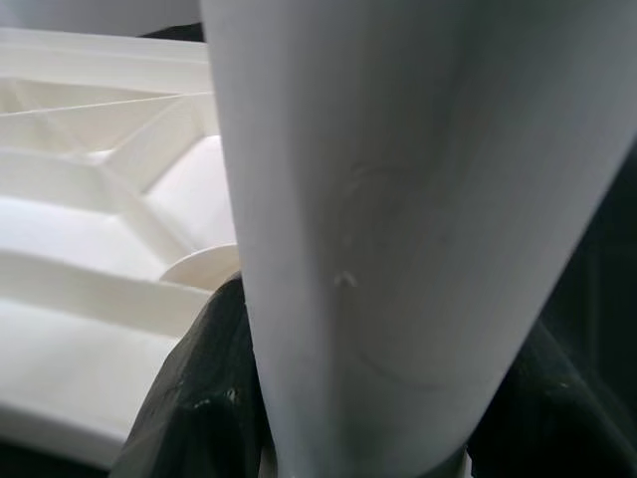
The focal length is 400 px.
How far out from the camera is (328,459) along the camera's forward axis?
59mm

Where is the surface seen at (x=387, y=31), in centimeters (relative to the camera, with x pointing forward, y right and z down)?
(4.1, 0.7, -2.0)

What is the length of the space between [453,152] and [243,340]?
4.0 cm

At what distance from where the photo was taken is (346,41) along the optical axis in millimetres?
42

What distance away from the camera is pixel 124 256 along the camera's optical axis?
207mm

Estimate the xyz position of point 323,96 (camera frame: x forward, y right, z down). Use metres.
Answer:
(0.044, 0.001, -0.015)

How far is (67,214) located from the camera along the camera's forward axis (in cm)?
23.1

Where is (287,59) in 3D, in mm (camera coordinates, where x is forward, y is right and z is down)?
(44, -3, -19)

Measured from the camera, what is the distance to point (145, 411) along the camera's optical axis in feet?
0.189

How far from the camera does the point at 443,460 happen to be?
6.0 centimetres

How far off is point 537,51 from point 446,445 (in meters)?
0.053

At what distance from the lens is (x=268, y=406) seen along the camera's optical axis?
0.062m

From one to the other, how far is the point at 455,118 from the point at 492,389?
39 millimetres

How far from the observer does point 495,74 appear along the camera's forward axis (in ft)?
0.142

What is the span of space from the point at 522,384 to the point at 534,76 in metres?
0.041

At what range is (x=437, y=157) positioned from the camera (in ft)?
0.153
